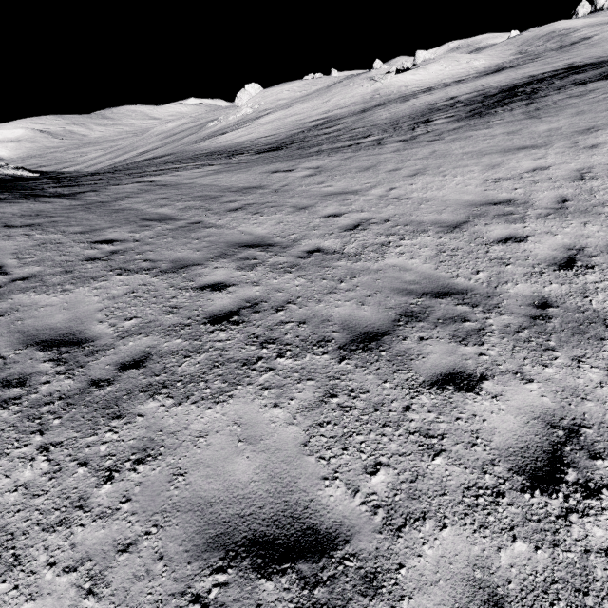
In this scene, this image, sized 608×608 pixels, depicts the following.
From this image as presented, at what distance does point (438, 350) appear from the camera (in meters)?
3.85

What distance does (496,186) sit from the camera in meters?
8.06

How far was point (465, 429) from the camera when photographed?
2.96 meters

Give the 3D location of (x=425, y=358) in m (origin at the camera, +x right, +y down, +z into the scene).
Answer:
(1.49, 0.67, 3.74)

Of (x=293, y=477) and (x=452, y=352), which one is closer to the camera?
(x=293, y=477)

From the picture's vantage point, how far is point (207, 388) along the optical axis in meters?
3.53

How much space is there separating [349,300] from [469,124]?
1378cm

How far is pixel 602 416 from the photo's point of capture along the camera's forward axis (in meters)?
3.01

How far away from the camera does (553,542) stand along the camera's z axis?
2232 millimetres

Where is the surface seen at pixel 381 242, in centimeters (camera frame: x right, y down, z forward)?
(168, -133, 658)

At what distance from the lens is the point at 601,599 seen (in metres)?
1.99

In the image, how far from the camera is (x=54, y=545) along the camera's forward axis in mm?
2352

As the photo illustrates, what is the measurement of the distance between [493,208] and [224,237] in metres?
6.51

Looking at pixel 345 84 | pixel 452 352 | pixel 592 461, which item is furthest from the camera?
pixel 345 84

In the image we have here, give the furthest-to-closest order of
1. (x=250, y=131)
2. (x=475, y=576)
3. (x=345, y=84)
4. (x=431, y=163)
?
1. (x=345, y=84)
2. (x=250, y=131)
3. (x=431, y=163)
4. (x=475, y=576)

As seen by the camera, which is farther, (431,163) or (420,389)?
(431,163)

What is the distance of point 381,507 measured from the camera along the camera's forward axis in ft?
8.07

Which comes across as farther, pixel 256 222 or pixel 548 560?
pixel 256 222

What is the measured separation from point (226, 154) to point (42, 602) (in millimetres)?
25752

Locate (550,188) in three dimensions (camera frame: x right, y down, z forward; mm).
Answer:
(6060, -2837, 7473)

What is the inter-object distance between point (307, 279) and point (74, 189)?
51.6 ft

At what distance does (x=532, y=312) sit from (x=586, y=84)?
17.6 metres

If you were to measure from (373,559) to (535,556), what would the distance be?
115 cm
